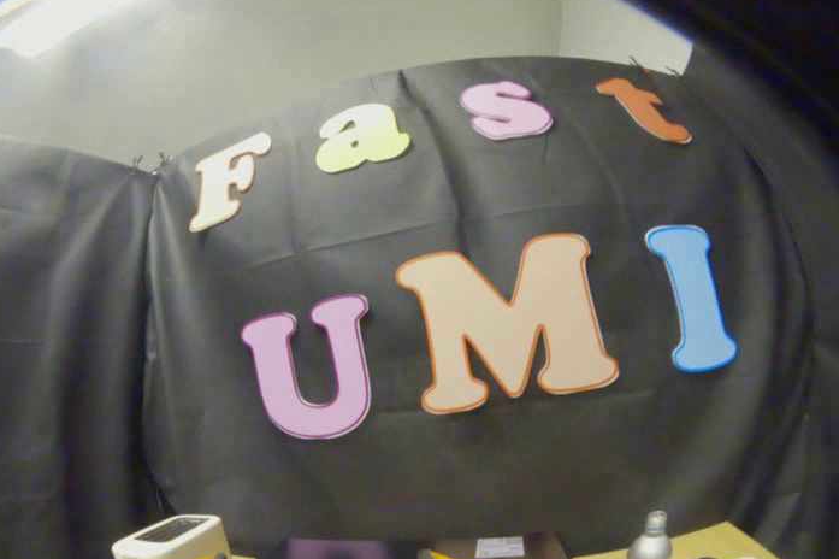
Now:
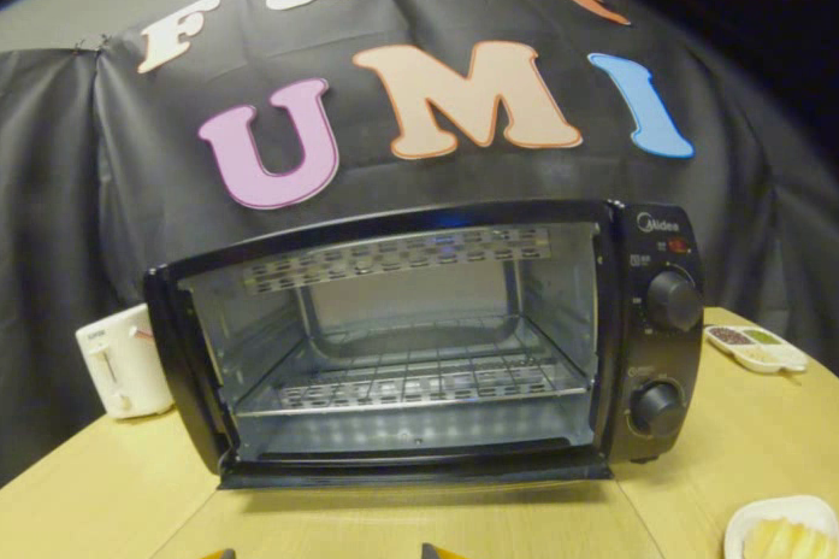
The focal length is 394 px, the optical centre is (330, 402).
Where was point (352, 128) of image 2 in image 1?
[387, 363]
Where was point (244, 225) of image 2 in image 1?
[278, 446]
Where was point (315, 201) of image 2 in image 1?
[346, 440]
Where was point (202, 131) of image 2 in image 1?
[245, 334]
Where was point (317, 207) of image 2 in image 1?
[347, 445]
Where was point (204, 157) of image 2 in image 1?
[244, 362]
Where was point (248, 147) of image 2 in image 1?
[287, 366]
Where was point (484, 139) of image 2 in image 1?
[516, 387]
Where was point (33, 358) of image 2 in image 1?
[68, 529]
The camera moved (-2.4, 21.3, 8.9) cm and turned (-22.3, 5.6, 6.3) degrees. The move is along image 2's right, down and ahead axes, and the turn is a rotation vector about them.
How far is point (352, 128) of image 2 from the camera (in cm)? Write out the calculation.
Match in image 1: (387, 363)
Lens distortion: too large to triangulate
Estimated depth ≈ 53.6 cm
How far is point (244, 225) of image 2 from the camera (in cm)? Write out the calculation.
Match in image 1: (278, 446)
Lens distortion: too large to triangulate
Estimated depth ≈ 70.6 cm
